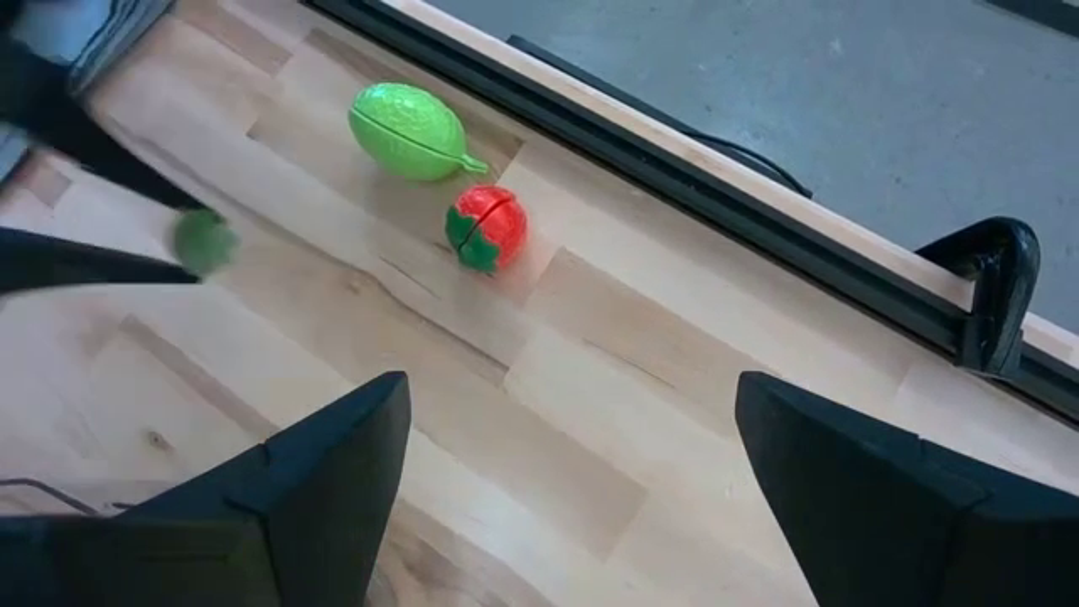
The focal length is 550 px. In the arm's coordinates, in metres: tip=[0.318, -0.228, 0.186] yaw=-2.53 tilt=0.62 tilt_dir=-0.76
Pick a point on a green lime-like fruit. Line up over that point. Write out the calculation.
Green lime-like fruit: at (408, 130)
Going straight down, the gripper lands at: (606, 422)
Offset right in the image ≈ -0.102 m
Offset up in the image ≈ 0.152 m
Image right, in the arm's axes = (cos(yaw), sin(yaw)) = (cos(-2.53), sin(-2.53)) = (-0.819, -0.574)
Image up, in the arm's axes = (-sin(yaw), cos(yaw)) = (0.574, -0.819)
Move = offset right × image right + offset up × image up = -0.102 × (-0.819, -0.574) + 0.152 × (0.574, -0.819) = (0.171, -0.066) m
New position = tip + move = (0.318, -0.228) + (0.171, -0.066) = (0.489, -0.294) m
Length of the move = √(0.171² + (-0.066)²) = 0.183 m
Lined up already (within 0.02 m)? 0.183 ≥ 0.02, so no
